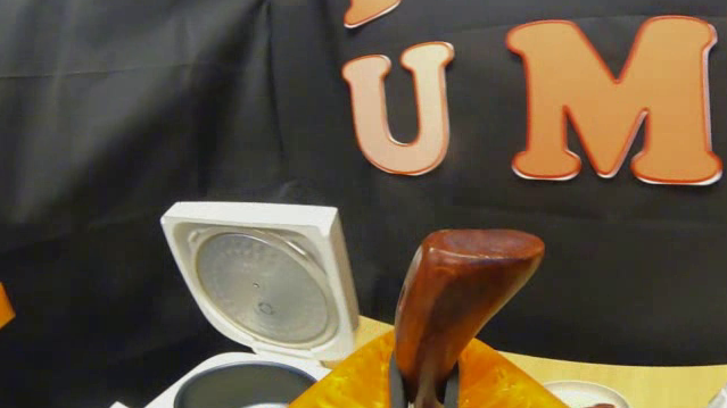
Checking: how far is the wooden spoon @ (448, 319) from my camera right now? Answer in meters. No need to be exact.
0.09m

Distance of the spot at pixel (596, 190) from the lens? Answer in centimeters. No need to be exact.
54cm

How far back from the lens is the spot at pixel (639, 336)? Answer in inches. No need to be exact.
20in

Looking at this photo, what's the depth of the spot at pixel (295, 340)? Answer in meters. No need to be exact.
0.44m

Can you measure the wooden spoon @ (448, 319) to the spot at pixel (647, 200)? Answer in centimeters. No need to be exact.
59cm

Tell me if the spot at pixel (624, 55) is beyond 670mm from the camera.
no

